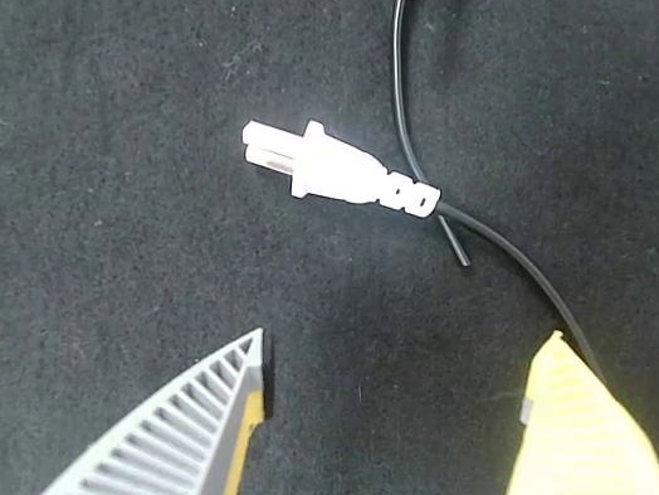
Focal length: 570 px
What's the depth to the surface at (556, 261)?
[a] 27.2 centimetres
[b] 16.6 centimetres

b

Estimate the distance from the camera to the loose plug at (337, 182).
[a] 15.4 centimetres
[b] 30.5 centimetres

a

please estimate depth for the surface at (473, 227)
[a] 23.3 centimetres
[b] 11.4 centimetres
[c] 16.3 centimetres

c

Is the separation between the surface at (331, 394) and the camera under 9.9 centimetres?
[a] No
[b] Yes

a

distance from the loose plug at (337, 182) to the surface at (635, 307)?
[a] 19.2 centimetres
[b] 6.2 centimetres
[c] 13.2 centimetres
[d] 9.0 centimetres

d

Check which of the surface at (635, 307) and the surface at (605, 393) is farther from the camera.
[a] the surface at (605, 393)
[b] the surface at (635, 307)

b

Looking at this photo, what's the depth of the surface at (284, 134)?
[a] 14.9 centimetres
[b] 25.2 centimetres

a

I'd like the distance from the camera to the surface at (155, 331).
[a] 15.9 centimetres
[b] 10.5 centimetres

a

